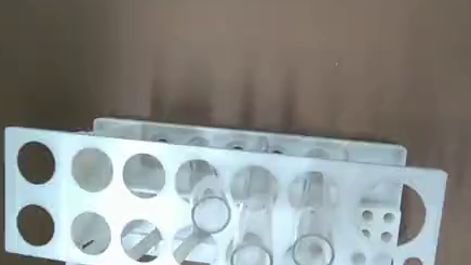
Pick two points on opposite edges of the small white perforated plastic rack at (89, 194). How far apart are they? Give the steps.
True size ≈ 21.7 cm
Opposite edges: (6, 194), (437, 234)
Apparent size = √((437 − 6)² + (234 − 194)²) = 433 px
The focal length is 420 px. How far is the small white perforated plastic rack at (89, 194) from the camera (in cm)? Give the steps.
Depth = focal length × true size / apparent size = 420 × 21.7 / 433 = 21.0 cm
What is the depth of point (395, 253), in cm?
19.6
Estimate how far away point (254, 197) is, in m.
0.201
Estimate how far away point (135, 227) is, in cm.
21.7
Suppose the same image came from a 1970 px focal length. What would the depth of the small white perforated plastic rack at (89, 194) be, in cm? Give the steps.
Depth = focal length × true size / apparent size = 1970 × 21.7 / 433 = 98.7 cm
